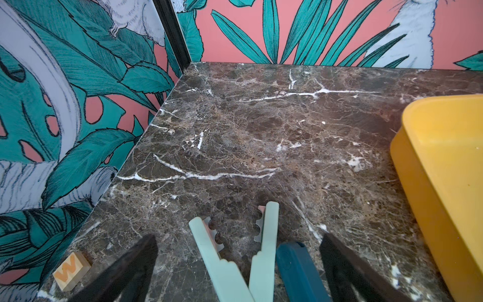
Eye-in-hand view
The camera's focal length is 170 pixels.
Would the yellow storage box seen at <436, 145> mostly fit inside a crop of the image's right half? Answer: yes
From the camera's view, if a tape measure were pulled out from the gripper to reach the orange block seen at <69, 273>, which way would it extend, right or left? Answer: left
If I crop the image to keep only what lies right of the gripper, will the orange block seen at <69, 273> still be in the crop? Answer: no
